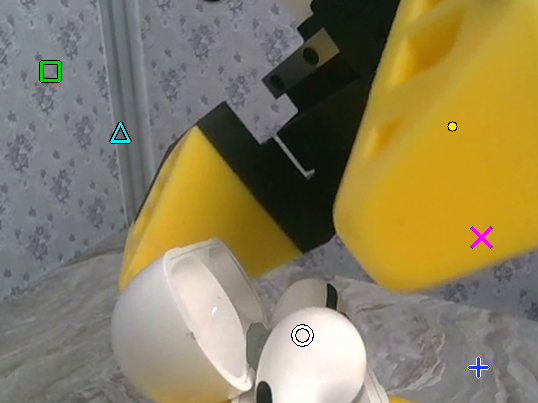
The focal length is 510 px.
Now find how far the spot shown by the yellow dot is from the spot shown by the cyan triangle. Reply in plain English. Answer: 82.9 cm or so.
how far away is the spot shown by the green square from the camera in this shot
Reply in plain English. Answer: Close to 69.9 cm.
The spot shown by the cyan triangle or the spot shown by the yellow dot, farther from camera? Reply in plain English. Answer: My answer is the spot shown by the cyan triangle.
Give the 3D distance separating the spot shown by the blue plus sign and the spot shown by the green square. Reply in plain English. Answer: 64.8 cm or so.
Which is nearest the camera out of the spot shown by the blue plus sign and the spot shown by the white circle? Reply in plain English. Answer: Looks like the spot shown by the white circle.
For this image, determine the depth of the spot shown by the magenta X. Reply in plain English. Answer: Around 6.2 cm.
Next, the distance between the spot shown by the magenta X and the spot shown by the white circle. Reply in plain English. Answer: That's roughly 2.7 cm.
